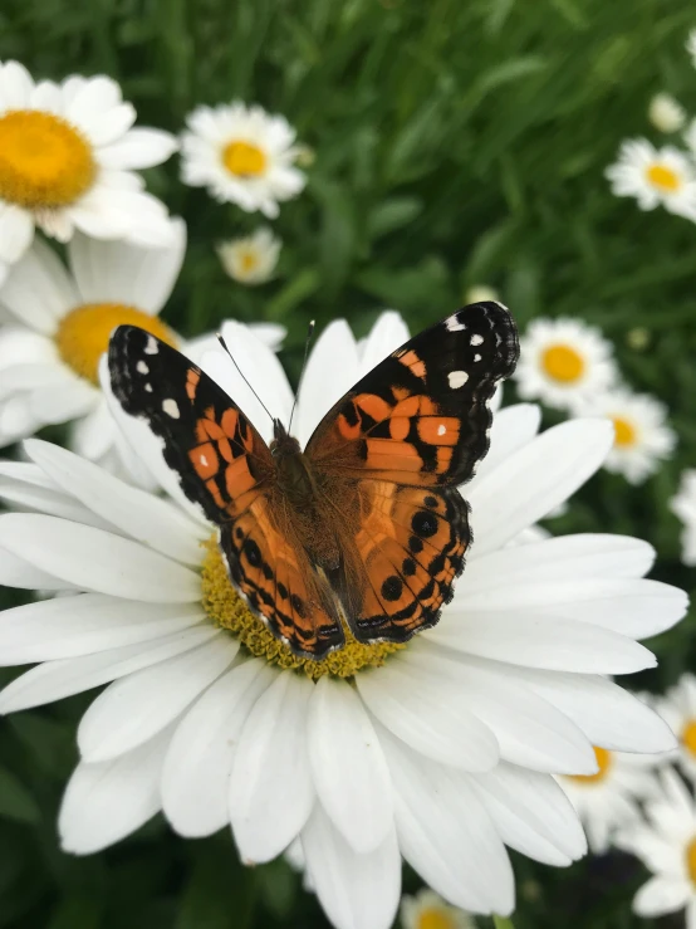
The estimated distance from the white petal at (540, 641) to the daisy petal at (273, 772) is 34 millimeters.
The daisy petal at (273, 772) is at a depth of 129 millimeters.
